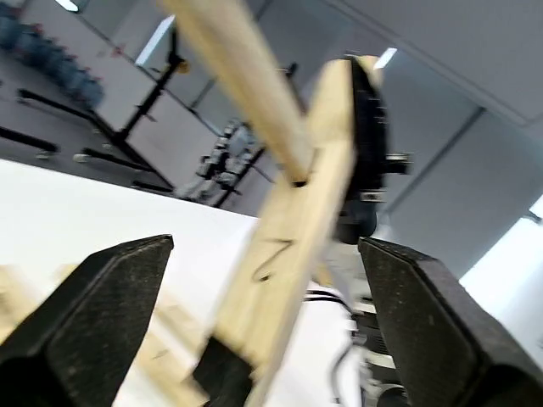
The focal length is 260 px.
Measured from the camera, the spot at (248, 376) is 10.9 cm away.
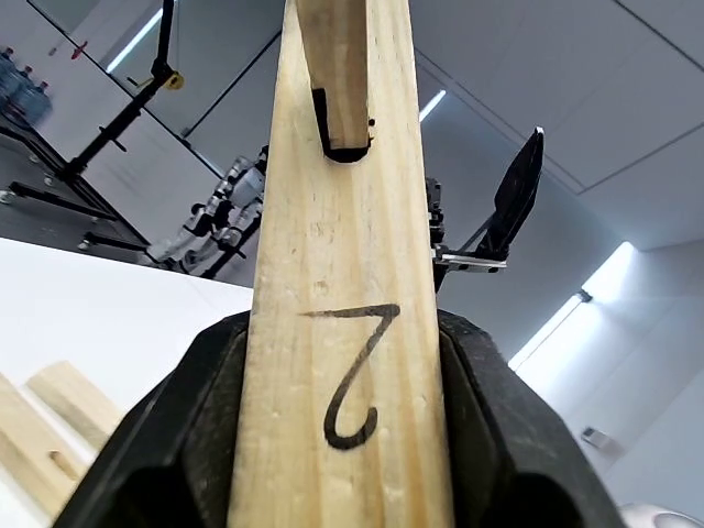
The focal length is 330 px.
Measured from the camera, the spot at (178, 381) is 6.0 cm away.
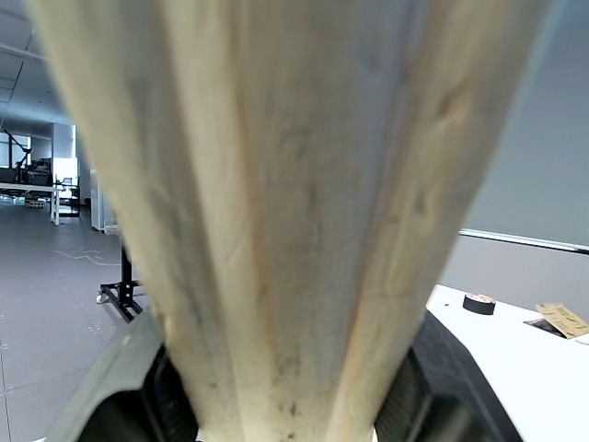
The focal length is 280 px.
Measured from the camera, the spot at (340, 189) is 5.2 cm away.
